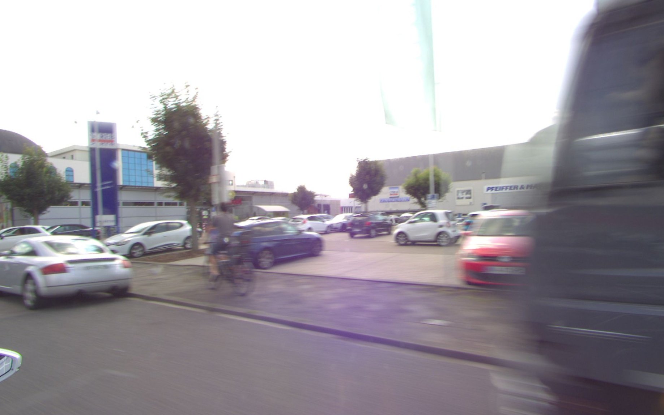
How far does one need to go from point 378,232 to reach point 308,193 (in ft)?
96.4

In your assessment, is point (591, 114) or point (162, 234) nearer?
point (591, 114)

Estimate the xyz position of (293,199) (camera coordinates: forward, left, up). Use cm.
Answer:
(5147, 558, 118)

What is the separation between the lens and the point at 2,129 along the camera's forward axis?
61.8m

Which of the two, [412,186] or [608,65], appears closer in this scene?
[608,65]

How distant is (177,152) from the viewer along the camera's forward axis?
47.0 feet

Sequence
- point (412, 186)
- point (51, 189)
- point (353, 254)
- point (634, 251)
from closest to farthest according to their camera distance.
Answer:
1. point (634, 251)
2. point (353, 254)
3. point (51, 189)
4. point (412, 186)

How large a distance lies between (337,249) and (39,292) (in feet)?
32.6

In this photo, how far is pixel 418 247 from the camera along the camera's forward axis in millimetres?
15048

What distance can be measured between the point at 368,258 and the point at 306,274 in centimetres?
357

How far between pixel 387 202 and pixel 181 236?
2161 inches

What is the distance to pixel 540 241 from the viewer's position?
1.61 meters

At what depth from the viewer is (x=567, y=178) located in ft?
5.30

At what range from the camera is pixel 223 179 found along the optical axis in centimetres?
947

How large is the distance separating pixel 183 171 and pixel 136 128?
2244 mm

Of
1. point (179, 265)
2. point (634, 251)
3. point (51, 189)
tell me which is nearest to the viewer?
point (634, 251)

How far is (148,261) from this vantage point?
12599mm

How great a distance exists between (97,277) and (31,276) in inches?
43.2

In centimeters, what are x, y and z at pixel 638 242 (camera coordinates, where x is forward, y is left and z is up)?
(144, -126, -14)

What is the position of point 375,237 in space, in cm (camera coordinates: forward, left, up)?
(2219, -275, -181)

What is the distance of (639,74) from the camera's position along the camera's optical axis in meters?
2.09

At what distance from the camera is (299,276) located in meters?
8.56

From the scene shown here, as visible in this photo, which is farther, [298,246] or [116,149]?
[116,149]
